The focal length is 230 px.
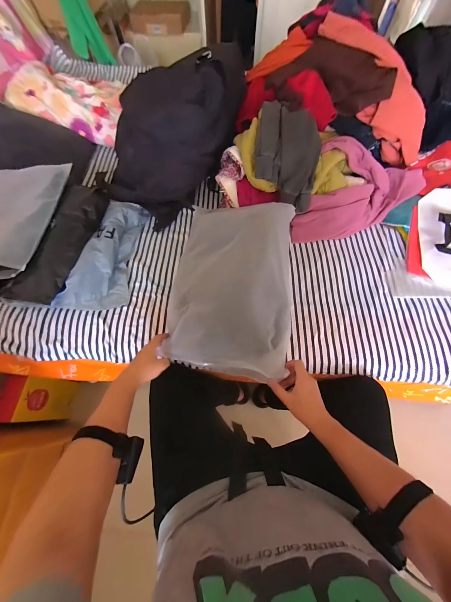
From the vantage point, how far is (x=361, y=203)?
0.729m

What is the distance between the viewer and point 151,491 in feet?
1.541

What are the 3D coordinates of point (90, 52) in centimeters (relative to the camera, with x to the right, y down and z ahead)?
(-67.9, -124.7, 117.5)

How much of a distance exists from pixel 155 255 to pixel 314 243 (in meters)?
0.544

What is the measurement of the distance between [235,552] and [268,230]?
2.012 ft

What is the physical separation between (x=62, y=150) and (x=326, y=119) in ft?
3.362

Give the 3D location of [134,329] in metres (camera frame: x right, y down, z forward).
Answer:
(-0.263, 0.081, 0.670)

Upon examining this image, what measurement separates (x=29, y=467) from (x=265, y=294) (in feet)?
2.390

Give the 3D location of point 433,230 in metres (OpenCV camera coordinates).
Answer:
(0.659, -0.224, 0.737)

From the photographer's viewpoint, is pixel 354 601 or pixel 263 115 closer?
pixel 354 601

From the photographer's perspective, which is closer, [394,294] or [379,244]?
[394,294]

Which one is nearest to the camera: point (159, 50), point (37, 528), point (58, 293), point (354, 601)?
point (354, 601)

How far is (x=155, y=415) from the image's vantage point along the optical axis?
1.884 ft

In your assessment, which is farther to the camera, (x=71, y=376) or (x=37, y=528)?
(x=71, y=376)

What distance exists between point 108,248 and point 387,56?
103.4 centimetres

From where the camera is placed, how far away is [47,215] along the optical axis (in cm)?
68.1

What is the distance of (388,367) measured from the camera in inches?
24.67

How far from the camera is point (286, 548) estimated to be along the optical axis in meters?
0.261

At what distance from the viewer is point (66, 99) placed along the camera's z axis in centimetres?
94.4

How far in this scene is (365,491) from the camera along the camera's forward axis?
357 mm

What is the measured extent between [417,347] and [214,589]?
2.290 feet

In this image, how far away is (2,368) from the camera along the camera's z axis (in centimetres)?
68.2

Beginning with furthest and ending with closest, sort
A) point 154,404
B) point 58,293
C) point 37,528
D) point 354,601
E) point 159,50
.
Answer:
point 159,50
point 58,293
point 154,404
point 37,528
point 354,601
